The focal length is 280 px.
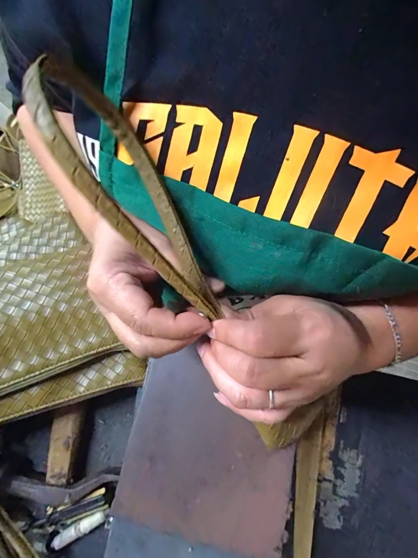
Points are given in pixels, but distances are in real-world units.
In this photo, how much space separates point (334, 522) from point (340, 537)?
14mm

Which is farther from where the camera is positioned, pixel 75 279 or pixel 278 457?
pixel 75 279

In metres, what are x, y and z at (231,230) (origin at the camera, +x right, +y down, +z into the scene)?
(0.013, -0.029, 0.166)

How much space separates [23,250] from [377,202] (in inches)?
12.84

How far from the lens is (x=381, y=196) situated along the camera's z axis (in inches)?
5.63

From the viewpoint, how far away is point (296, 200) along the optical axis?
6.23 inches

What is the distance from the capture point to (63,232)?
30.9 centimetres

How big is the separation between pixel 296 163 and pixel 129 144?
0.10m

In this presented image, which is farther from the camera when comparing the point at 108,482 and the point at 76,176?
the point at 108,482

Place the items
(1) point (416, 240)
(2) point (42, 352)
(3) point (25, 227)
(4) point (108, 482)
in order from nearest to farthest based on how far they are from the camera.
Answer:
(1) point (416, 240) → (2) point (42, 352) → (4) point (108, 482) → (3) point (25, 227)

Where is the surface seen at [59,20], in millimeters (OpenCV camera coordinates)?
(-81, -139, 150)

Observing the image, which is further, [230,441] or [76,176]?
[230,441]

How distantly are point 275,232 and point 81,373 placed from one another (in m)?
0.23

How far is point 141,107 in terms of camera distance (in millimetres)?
158

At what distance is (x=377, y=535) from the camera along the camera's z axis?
0.992ft

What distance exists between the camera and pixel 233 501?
0.22 m

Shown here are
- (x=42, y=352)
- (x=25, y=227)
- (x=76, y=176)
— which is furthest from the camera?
(x=25, y=227)

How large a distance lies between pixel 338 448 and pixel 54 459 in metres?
0.31

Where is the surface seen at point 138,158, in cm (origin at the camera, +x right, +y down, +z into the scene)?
(-4.1, -7.1, 16.3)

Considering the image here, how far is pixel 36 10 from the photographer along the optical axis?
0.15m

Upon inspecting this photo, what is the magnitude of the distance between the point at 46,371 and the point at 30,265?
10.0 cm

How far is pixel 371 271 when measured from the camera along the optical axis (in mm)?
153

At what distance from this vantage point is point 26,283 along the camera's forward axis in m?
0.26
